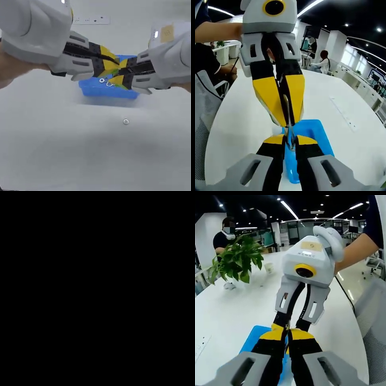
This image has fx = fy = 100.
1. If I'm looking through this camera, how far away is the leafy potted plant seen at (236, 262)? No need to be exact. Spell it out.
Four hundred eighteen millimetres.
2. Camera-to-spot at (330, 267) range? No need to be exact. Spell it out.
One hundred eight millimetres.
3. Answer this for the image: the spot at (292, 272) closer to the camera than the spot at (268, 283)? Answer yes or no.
Yes.
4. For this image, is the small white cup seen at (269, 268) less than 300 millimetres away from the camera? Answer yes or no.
No.
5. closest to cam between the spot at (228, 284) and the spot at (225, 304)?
The spot at (225, 304).
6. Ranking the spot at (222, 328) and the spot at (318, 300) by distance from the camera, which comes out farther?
The spot at (222, 328).
